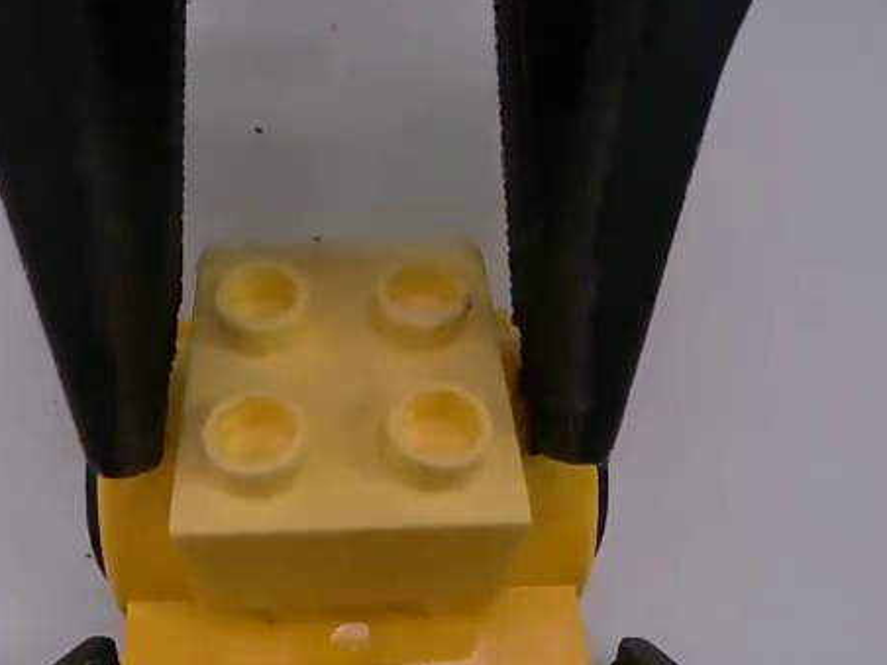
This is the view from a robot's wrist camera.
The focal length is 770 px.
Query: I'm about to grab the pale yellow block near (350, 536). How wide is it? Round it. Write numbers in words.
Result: Three centimetres
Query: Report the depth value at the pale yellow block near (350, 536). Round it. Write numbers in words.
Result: Seven centimetres
